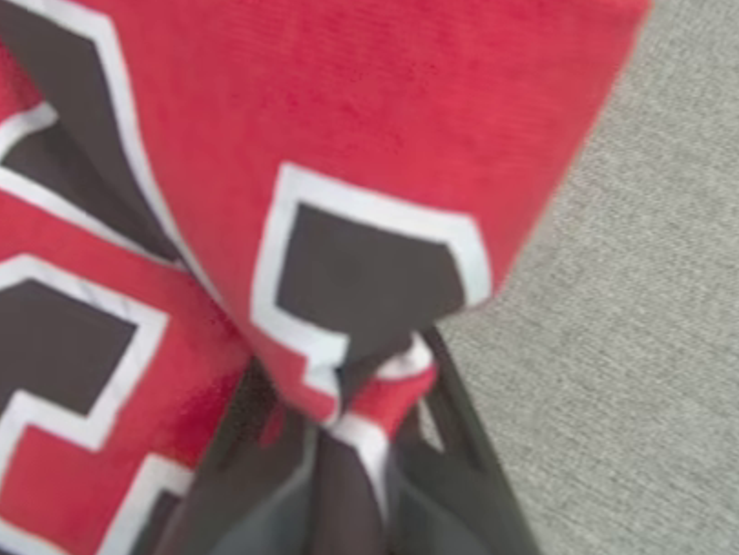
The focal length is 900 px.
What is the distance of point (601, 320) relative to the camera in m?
0.199

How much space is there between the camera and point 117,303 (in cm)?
9.3

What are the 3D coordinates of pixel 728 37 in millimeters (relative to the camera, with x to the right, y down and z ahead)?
(90, -60, 228)

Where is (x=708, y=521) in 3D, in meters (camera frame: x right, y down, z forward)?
(0.070, 0.051, 0.192)

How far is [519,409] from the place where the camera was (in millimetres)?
190

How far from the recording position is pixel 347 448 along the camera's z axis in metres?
0.082

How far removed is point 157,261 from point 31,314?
0.015m

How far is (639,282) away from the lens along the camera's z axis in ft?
0.666

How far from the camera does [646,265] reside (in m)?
0.204

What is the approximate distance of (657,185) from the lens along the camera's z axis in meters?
0.211

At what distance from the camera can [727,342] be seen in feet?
0.666

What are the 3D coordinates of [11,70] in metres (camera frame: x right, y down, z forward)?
(-0.042, -0.024, 0.102)

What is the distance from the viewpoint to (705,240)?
20.9 cm
